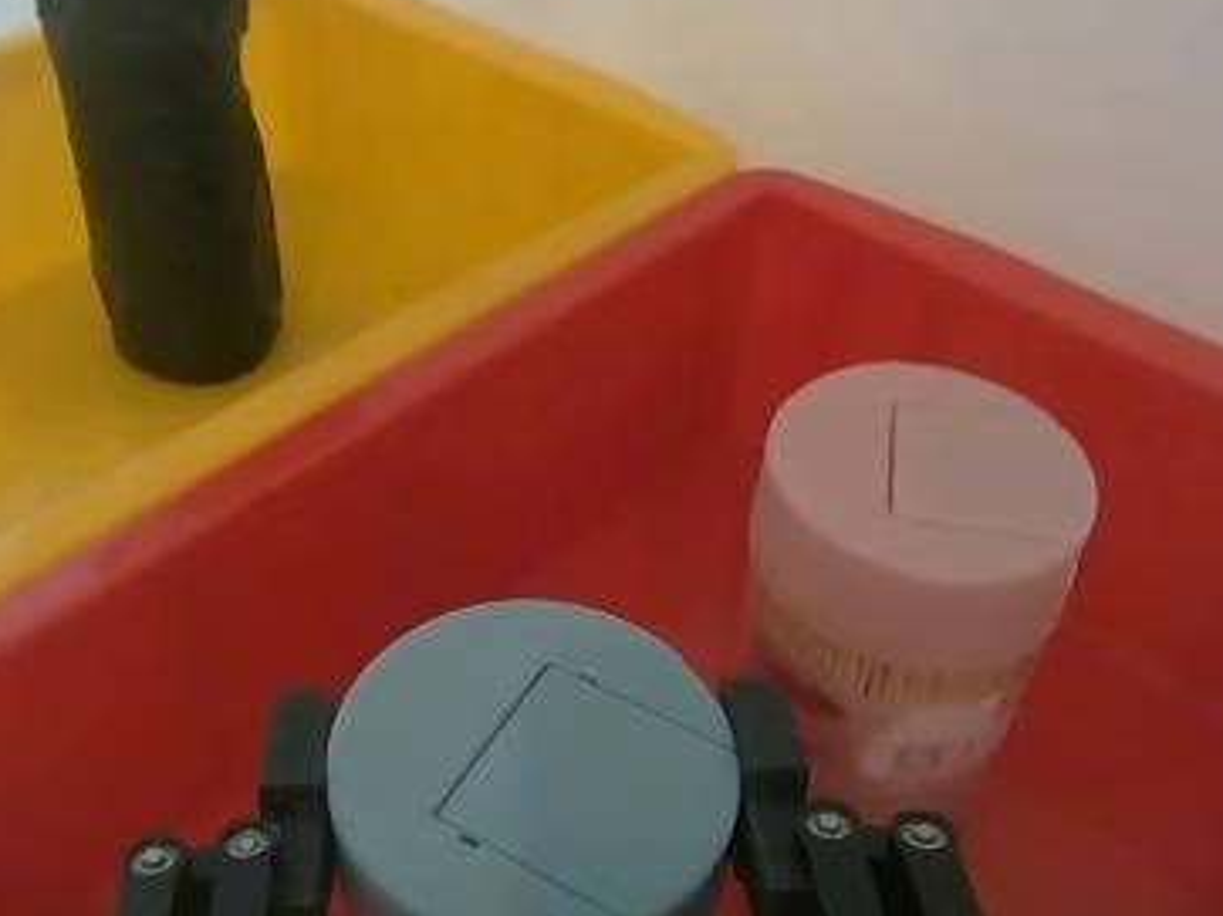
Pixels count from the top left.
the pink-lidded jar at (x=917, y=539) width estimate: 45 mm
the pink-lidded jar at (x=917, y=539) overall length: 67 mm
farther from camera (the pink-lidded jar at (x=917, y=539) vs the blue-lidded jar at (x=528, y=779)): the pink-lidded jar
